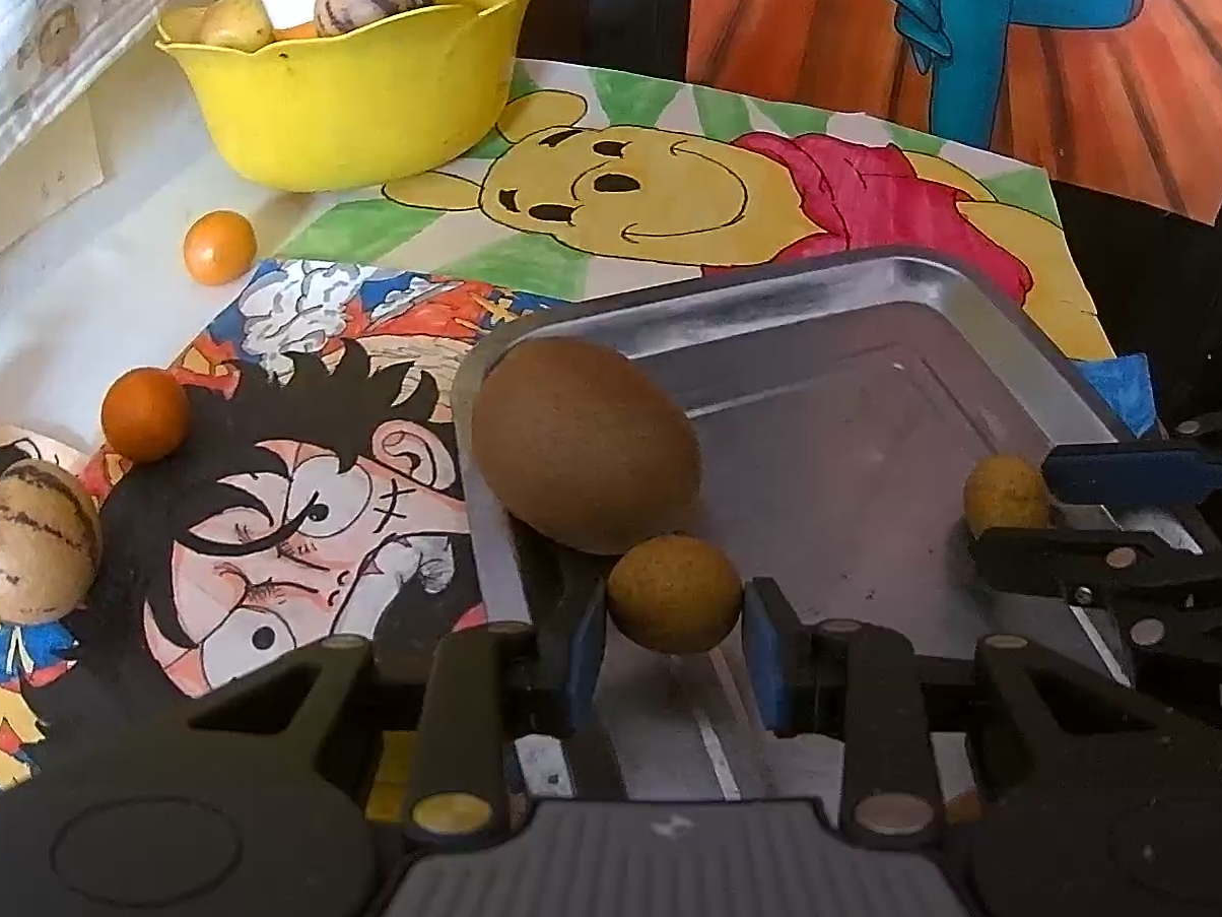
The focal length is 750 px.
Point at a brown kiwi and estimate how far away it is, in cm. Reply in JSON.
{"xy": [582, 443], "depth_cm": 18.0}
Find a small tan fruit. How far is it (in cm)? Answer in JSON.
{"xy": [671, 592], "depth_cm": 14.5}
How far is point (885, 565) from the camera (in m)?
0.20
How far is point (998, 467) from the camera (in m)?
0.20
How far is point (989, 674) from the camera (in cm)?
8.5
